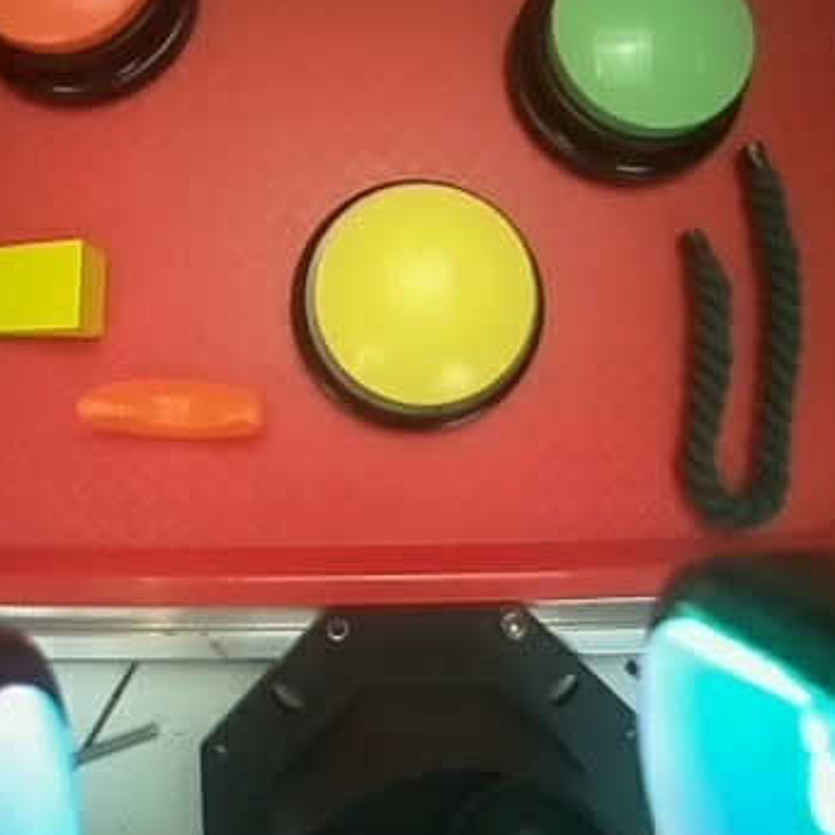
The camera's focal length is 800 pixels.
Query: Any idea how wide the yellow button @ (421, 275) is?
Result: 0.078 m.
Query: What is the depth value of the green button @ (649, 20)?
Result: 0.261 m.
